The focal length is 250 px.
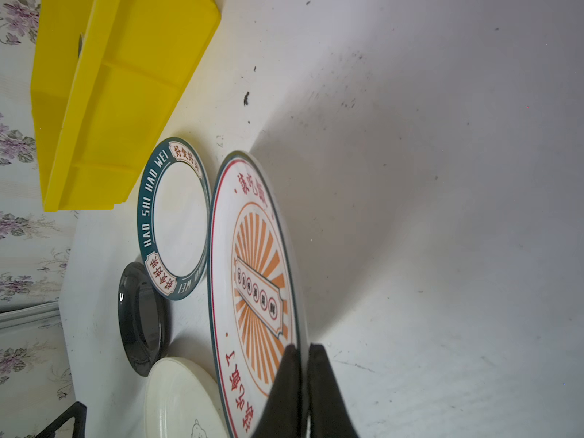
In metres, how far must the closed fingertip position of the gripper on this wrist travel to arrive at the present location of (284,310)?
0.029

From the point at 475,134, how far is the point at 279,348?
14.6 cm

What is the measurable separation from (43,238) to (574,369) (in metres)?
0.955

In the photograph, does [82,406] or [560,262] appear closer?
[560,262]

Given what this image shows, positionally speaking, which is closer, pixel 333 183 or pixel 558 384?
pixel 558 384

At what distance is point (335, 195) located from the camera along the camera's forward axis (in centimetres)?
17.8

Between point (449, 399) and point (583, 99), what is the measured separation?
15.2 cm

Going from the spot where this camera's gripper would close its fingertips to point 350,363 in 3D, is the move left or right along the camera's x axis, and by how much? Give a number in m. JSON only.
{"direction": "right", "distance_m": 0.039}

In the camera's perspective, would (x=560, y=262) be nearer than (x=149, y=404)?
Yes

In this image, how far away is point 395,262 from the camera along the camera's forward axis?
0.151 meters

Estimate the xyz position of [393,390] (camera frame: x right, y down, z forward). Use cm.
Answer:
(6.4, 10.1, 15.3)

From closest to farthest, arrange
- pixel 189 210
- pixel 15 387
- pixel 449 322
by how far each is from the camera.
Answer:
1. pixel 449 322
2. pixel 189 210
3. pixel 15 387

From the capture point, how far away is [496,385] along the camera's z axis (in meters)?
0.121

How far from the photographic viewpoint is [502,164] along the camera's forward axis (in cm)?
11.9

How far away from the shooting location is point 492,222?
4.77 inches

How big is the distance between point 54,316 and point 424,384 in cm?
107.9

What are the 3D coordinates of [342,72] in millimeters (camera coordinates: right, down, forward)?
(37, -98, 173)

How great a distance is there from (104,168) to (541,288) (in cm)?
45.2

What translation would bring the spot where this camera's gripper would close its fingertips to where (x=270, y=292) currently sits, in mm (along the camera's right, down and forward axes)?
(-14, -12, 41)

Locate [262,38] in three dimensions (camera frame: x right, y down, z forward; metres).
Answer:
(-0.026, -0.154, 0.223)

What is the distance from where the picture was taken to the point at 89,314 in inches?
22.97

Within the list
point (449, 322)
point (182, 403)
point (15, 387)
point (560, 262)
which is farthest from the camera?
point (15, 387)

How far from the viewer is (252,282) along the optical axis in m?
0.157

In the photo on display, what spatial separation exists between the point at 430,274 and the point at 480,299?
2.5cm

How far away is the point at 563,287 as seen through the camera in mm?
106

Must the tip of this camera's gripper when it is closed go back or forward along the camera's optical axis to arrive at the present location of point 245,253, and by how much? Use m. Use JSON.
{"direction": "forward", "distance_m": 0.070}

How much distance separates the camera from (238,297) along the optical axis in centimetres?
17.7
